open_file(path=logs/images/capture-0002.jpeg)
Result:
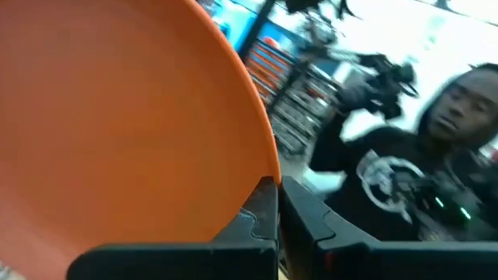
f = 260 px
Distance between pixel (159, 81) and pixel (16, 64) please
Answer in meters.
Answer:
0.066
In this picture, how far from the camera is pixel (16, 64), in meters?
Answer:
0.122
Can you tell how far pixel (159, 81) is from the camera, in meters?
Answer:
0.122
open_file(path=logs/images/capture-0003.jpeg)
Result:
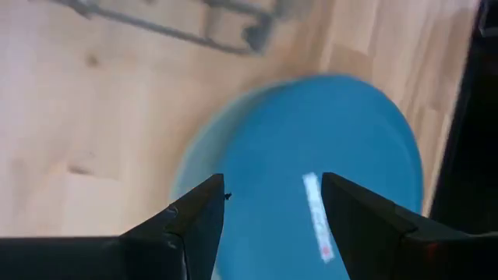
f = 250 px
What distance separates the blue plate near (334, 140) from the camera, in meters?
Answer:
0.243
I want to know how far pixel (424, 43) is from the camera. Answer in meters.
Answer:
0.287
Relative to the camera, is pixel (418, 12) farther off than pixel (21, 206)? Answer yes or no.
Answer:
yes
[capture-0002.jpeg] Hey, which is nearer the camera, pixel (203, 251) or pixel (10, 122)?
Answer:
pixel (203, 251)
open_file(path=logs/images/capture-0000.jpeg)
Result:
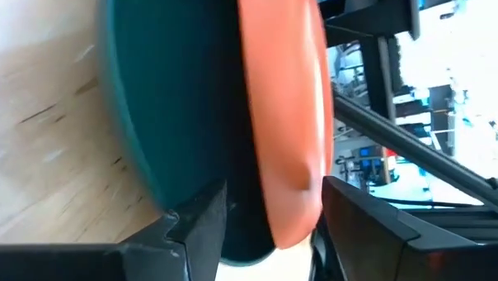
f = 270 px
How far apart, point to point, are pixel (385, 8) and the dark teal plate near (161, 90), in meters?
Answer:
0.737
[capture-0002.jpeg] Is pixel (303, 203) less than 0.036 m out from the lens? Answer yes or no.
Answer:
no
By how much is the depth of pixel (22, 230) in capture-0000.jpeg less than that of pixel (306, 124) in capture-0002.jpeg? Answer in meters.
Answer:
3.569
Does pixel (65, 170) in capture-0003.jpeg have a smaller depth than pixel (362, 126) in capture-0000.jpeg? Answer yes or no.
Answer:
yes
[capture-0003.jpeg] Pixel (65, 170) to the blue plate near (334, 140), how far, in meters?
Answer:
0.236
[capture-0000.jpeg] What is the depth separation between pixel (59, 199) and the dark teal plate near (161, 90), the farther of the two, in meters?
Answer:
0.046
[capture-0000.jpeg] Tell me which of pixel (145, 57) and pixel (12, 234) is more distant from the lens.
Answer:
pixel (145, 57)
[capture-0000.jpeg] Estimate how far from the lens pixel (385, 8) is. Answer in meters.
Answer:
0.677
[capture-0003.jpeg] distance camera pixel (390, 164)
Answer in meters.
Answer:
0.269
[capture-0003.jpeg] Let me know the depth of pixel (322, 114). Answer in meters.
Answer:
0.236
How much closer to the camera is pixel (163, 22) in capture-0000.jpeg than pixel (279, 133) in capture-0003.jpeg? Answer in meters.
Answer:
0.083
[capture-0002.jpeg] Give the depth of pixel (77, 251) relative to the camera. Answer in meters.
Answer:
0.148
